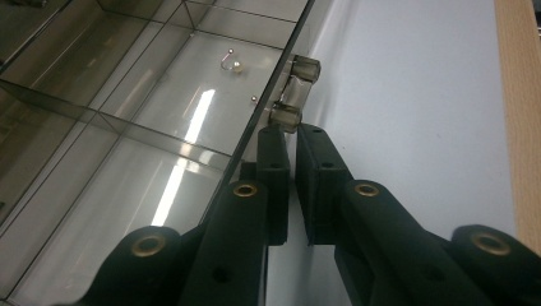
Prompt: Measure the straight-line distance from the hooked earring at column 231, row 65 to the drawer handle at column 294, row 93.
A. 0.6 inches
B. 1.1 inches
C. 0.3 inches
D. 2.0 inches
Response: D

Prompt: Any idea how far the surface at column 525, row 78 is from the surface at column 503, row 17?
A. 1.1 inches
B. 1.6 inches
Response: B

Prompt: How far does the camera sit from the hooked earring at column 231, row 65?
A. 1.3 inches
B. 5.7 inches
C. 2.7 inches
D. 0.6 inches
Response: B

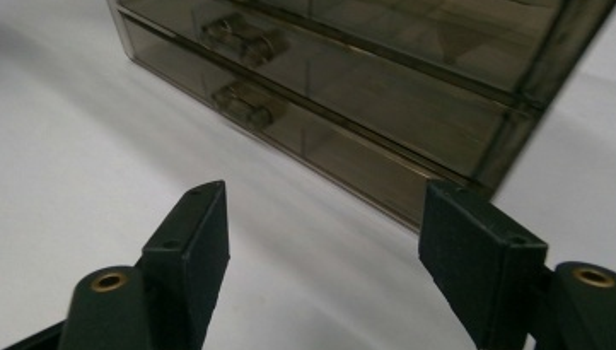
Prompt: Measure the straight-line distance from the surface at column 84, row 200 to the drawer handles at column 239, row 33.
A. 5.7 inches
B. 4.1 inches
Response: B

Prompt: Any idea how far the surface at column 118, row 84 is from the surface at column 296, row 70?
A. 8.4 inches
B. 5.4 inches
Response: B

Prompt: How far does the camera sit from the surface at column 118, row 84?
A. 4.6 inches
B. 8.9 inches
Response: B

